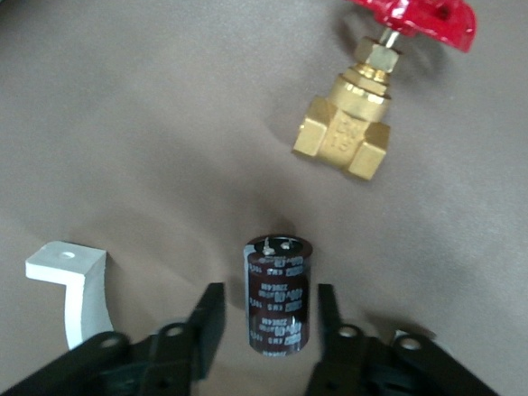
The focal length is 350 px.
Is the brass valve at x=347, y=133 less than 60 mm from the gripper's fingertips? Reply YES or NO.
NO
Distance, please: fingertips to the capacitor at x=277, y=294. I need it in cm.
about 3.2 cm
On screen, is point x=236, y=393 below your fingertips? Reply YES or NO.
YES
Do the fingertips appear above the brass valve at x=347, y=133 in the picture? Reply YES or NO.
NO
